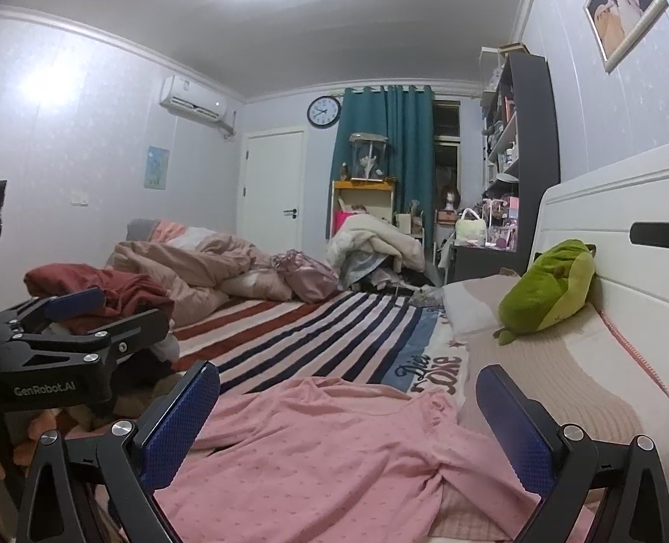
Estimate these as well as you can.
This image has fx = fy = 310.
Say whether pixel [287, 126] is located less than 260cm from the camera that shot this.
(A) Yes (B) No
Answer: B
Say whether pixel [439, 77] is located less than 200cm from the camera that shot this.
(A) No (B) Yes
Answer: A
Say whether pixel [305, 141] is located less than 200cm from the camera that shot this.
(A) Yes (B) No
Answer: B
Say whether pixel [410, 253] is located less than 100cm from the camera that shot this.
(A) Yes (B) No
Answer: B
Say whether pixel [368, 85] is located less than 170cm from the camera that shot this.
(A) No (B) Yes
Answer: A
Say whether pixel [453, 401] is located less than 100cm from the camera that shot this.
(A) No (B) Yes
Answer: B
